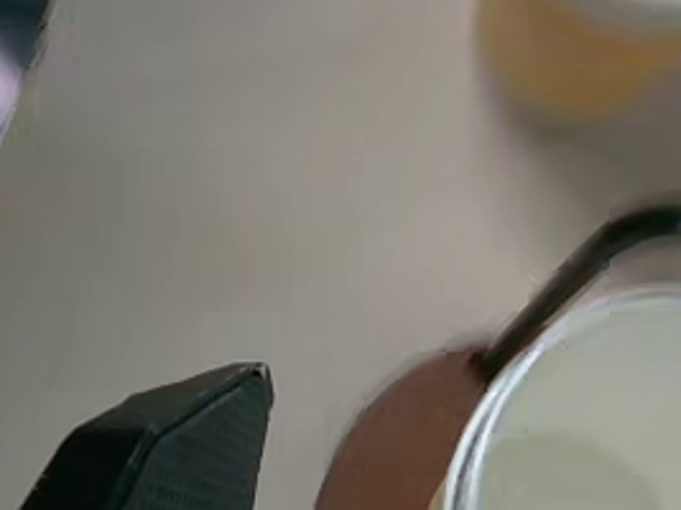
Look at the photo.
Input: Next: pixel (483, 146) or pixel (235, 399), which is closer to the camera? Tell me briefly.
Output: Between pixel (483, 146) and pixel (235, 399), the one more in the foreground is pixel (235, 399).
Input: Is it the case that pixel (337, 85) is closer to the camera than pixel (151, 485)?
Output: No
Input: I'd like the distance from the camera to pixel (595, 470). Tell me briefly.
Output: From where the picture was taken, pixel (595, 470) is about 251 millimeters away.
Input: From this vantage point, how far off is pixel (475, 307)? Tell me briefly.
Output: In this image, the depth of pixel (475, 307) is roughly 269 millimeters.
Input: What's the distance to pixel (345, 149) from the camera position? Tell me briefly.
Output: The estimated depth of pixel (345, 149) from the camera is 281 millimeters.
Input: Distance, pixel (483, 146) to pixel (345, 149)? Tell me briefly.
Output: The direct distance between pixel (483, 146) and pixel (345, 149) works out to 39 millimeters.
